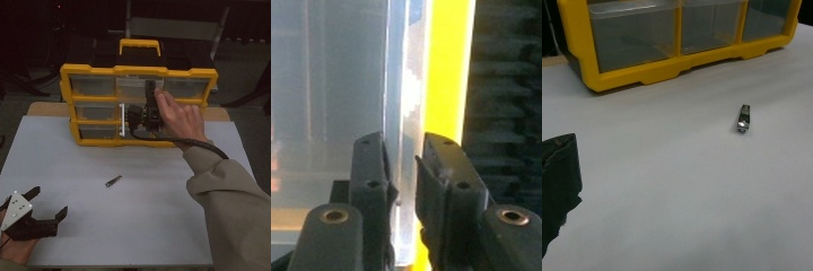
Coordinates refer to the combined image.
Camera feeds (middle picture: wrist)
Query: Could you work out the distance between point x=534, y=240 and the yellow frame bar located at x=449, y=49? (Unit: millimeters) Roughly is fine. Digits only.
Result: 54
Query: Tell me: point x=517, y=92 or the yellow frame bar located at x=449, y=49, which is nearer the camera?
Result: yellow frame bar located at x=449, y=49
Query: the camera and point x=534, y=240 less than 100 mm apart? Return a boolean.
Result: True
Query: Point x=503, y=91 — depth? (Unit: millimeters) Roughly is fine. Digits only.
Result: 2128
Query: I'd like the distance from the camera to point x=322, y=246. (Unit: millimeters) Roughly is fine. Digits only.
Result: 59
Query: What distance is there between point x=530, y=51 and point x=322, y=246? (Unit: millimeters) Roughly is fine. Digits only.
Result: 2231
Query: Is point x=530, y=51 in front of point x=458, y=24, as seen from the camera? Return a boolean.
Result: False
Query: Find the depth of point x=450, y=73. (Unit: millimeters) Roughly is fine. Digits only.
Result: 98
